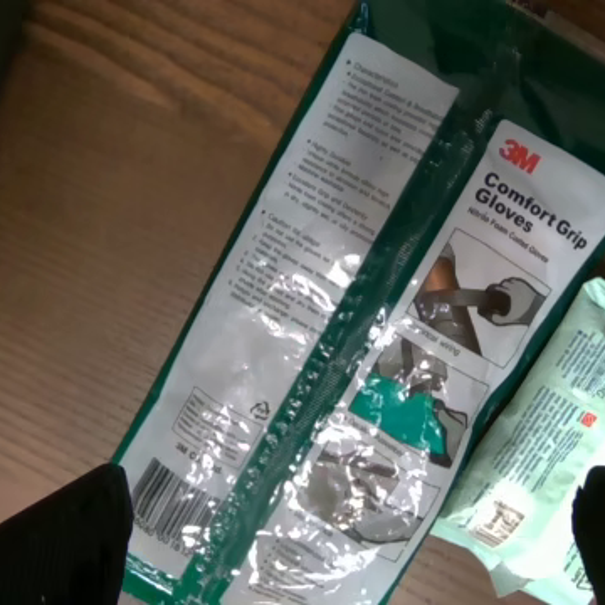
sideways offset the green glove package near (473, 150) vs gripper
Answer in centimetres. right 4.9 centimetres
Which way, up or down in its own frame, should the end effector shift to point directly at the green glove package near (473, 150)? up
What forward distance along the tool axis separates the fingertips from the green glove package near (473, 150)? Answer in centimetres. 14.5 centimetres
